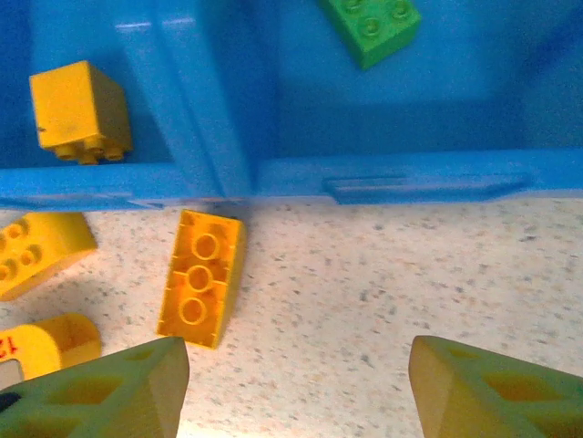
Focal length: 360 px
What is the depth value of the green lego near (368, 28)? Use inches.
6.8 in or so.
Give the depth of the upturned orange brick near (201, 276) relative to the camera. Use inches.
Its depth is about 7.0 in.
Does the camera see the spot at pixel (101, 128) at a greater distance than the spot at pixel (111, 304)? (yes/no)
no
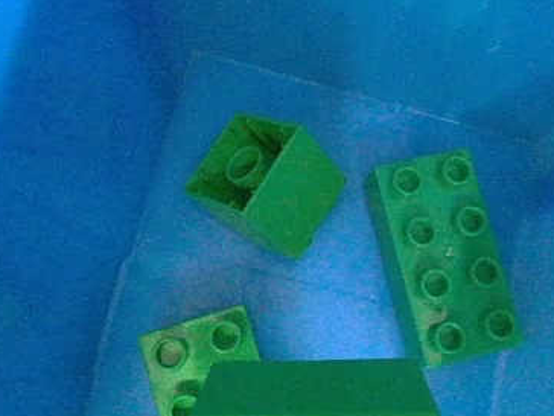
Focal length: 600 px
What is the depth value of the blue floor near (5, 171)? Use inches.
4.0 in or so.
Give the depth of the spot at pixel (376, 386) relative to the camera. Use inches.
Its depth is about 3.1 in.
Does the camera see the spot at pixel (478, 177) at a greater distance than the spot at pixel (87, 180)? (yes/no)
yes
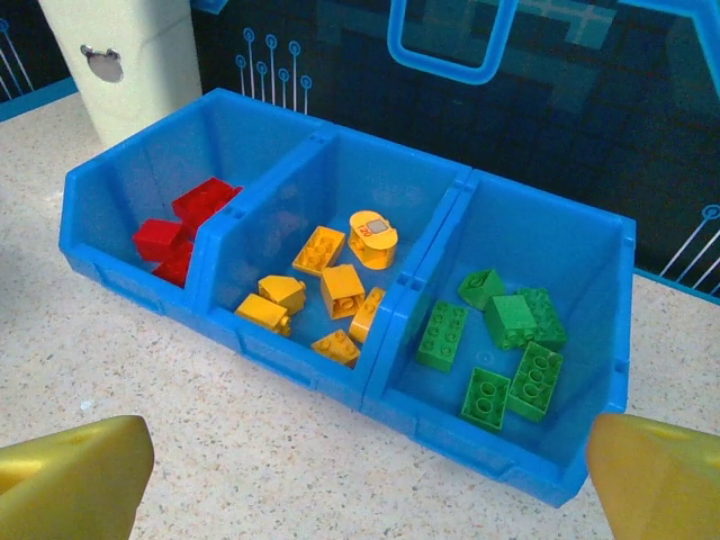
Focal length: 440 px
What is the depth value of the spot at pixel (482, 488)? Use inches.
13.0 in or so.
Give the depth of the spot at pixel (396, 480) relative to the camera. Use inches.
Its depth is about 13.0 in.
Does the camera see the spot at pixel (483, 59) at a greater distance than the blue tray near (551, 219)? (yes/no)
yes
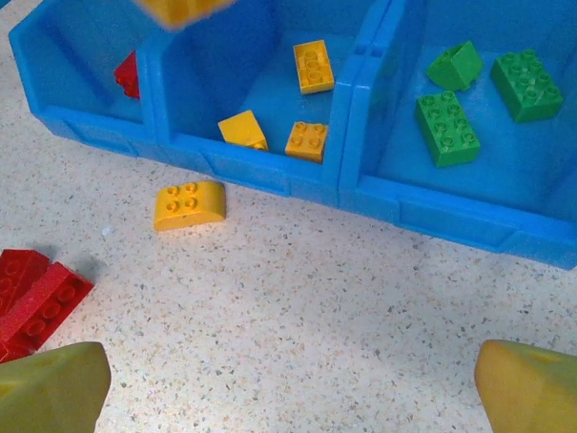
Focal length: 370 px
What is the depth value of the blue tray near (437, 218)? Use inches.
9.7 in or so.
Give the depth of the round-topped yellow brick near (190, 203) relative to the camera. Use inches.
Its depth is about 12.2 in.
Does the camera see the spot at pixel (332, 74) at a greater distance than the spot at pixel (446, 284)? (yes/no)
yes
